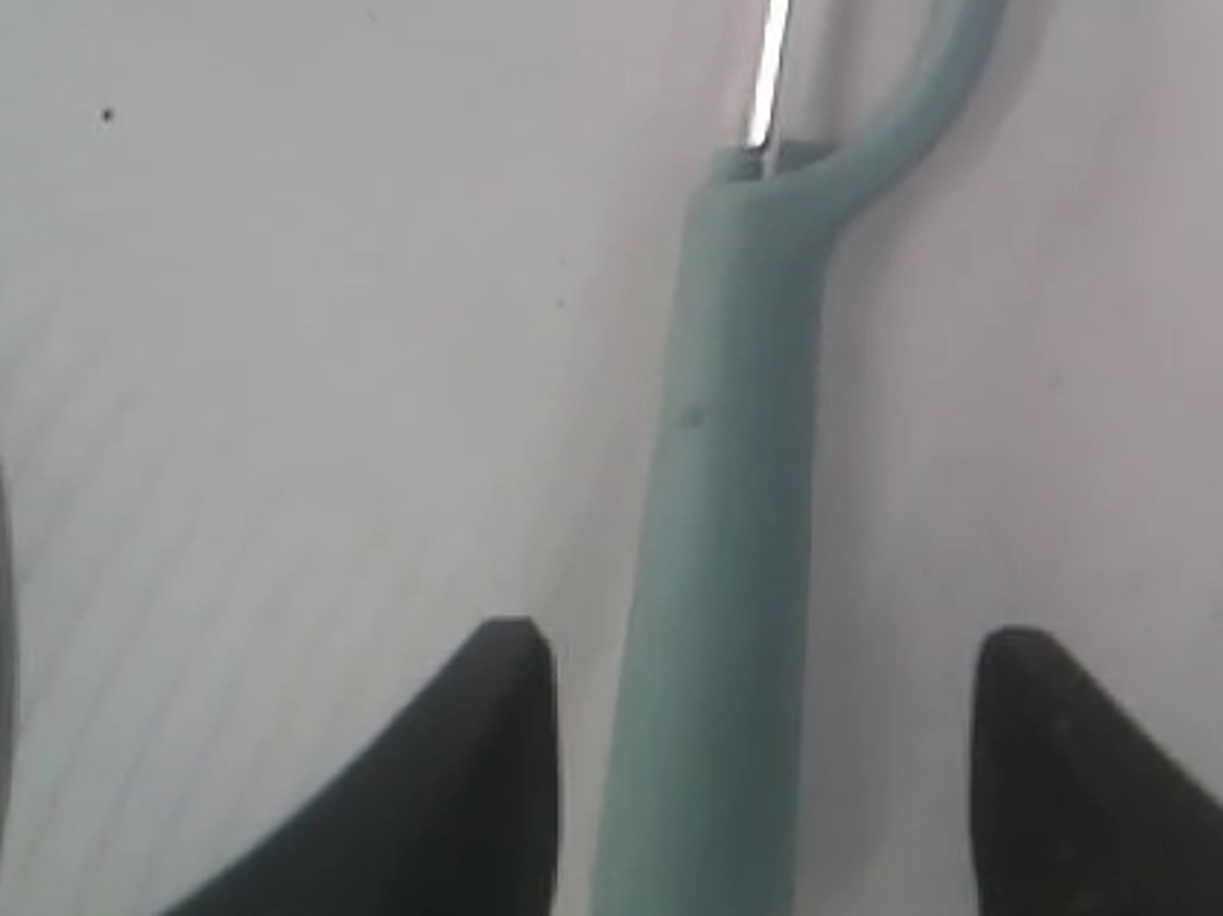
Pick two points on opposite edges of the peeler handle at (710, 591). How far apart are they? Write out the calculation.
True span ≈ 2.0 cm
Opposite edges: (638, 584), (803, 602)
Apparent span = sqrt((803 - 638)^2 + (602 - 584)^2) = 166 px
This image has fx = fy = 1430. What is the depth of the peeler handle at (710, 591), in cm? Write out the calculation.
Distance = focal length * true span / apparent span = 1430 * 2.0 / 166 = 17.2 cm
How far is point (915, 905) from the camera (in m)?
0.18
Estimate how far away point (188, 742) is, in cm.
18.2
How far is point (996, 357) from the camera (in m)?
0.18
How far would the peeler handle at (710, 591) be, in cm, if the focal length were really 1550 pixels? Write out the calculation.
Distance = focal length * true span / apparent span = 1550 * 2.0 / 166 = 18.7 cm
